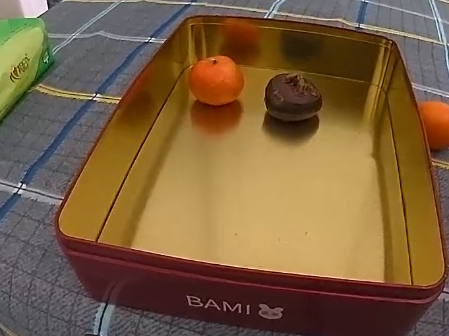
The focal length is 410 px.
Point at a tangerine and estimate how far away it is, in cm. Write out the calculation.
Position in the image: (214, 80)
Endpoints: (190, 89), (242, 73)
Apparent size = sqrt((242 - 190)^2 + (89 - 73)^2) = 54 px
True size: about 4.0 cm
Distance from the camera = focal length * true size / apparent size = 410 * 4.0 / 54 = 30.4 cm
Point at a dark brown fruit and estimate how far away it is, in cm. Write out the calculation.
Position in the image: (291, 97)
Endpoints: (264, 97), (321, 97)
Apparent size = 321 - 264 = 57 px
True size: about 4.1 cm
Distance from the camera = focal length * true size / apparent size = 410 * 4.1 / 57 = 29.5 cm
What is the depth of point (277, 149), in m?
0.28
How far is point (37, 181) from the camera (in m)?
0.24
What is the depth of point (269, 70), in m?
0.34
